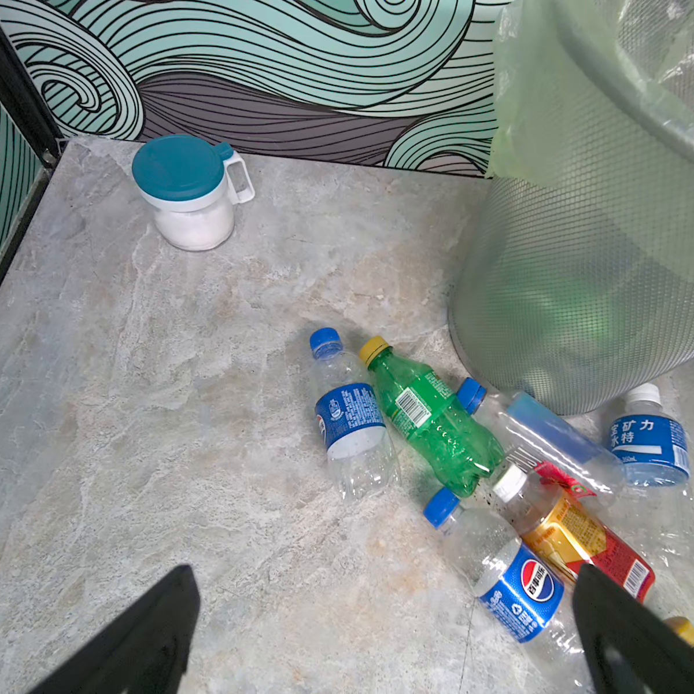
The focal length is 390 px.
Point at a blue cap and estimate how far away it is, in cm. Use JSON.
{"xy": [442, 504], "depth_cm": 32.5}
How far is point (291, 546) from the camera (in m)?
0.330
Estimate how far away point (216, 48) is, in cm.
45.1
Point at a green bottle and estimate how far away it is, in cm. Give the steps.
Location: (461, 449)
Edges: (364, 346), (484, 477)
Apparent span = √((484 − 364)² + (477 − 346)²) = 178 px
True span ≈ 15.6 cm
Distance from the camera = focal length × true span / apparent span = 390 × 15.6 / 178 = 34.2 cm
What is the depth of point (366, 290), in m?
0.458
